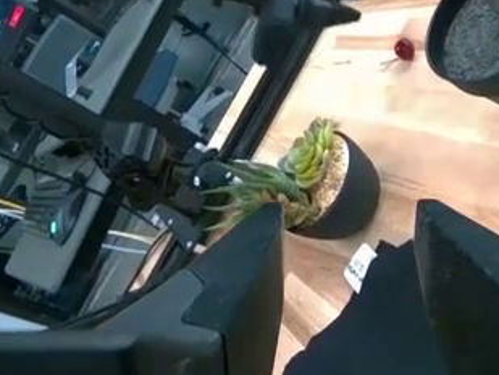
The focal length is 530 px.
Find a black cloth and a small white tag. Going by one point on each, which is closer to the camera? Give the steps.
Black cloth: at (367, 374), depth: about 37.2 cm
Small white tag: at (364, 257), depth: about 45.8 cm
Comparison: 37.2 < 45.8
Closer to the camera: black cloth
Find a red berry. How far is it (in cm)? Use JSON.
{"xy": [402, 47], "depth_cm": 56.3}
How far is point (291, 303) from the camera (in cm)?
51.1
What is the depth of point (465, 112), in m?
0.46
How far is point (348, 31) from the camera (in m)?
0.71
